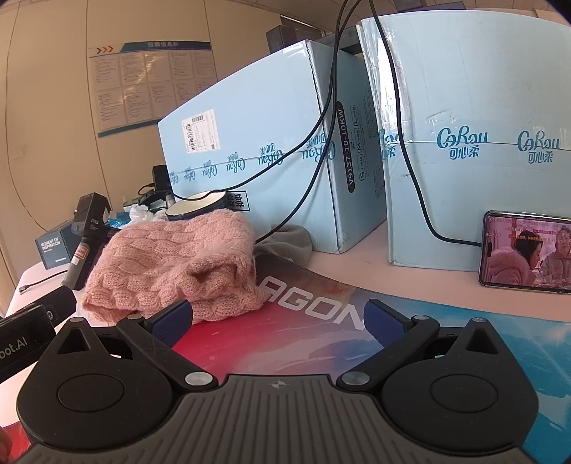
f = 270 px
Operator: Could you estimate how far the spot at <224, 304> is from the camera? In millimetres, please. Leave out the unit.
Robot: 244
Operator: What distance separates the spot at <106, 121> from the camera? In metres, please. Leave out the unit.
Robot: 1.528
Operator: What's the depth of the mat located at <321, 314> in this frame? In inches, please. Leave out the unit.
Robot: 9.3
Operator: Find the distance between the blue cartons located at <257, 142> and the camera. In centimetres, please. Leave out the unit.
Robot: 37.5
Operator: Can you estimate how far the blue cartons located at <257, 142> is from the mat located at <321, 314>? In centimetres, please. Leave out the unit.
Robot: 26.2
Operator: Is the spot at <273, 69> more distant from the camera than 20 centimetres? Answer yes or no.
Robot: yes
